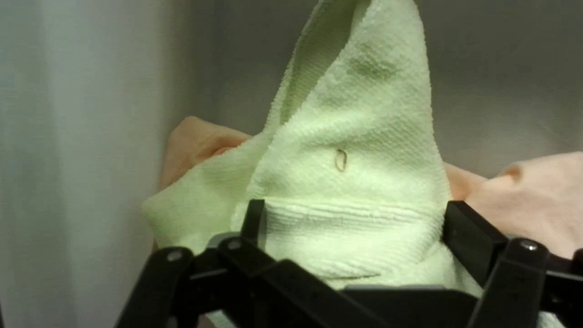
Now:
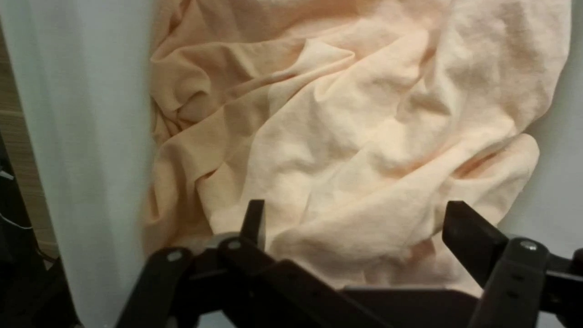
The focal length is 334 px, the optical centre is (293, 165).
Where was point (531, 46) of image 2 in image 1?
hidden
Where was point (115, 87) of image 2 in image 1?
[100, 270]
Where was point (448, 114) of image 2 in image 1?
hidden
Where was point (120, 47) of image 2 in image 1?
[108, 232]
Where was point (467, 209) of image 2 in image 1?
on the gripper
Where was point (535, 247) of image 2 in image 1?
on the gripper
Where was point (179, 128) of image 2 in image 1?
hidden
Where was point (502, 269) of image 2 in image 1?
on the gripper
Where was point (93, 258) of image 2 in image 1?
out of view
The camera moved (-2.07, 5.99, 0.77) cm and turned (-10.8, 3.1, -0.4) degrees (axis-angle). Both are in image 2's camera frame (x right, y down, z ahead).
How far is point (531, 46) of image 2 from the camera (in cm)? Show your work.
Match in image 1: hidden, so can't triangulate
Estimated depth ≈ 14.4 cm
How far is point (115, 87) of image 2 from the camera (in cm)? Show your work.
Match in image 1: (100, 270)
Lens distortion: small
Without the rotation = (100, 270) rotated by (10.8, -3.1, 0.4) degrees = (83, 205)
Shift in y = 205 - 87 = 118 px
Pixels from centre = 205 - 165 = 40 px
Depth = (focal length × move down - pixels from centre × move ahead) / shift = (334 × 5.99 - 40 × 0.77) / 118 = (2000.66 - 30.8) / 118 = 1969.86 / 118 = 16.7 cm
